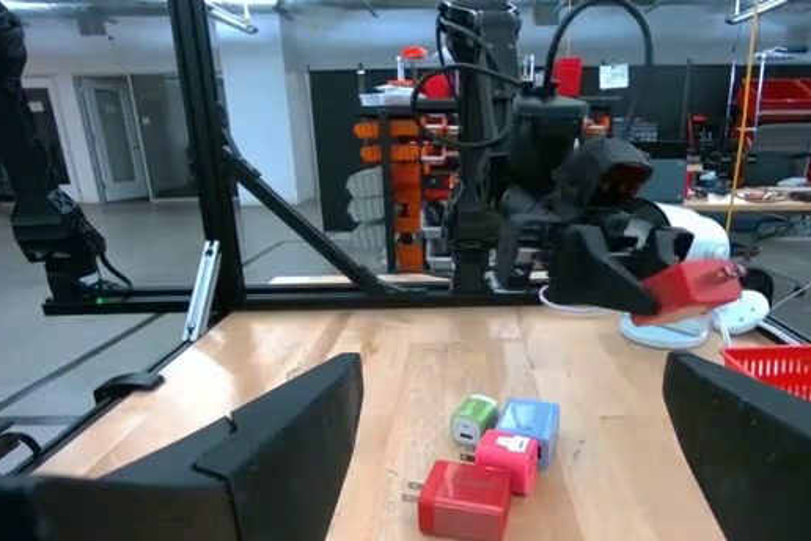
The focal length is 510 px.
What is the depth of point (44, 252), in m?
0.691
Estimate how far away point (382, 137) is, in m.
2.616
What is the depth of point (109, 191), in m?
4.794
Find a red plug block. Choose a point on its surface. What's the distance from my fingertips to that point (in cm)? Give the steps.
Where the fingertips would meet: pixel (513, 370), depth ~ 10.9 cm
Red plug block: pixel (697, 285), depth ~ 30.9 cm
Forward = object depth - fingertip depth = 30.9 - 10.9 = 20.0 cm
Right of the fingertips ~ 13.2 cm
Down from the fingertips ~ -1.7 cm
Distance = sqrt(forward**2 + right**2 + down**2) = sqrt(20.0**2 + 13.2**2 + (-1.7)**2) = 24.0 cm
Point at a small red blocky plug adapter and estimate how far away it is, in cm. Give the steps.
Position in the image: (462, 500)
Edges: (420, 495), (508, 508)
Span in the image = sqrt((508 - 420)**2 + (508 - 495)**2) = 89 px
True span ~ 5.5 cm
Depth = focal length * true span / span in the image = 510 * 5.5 / 89 = 31.5 cm
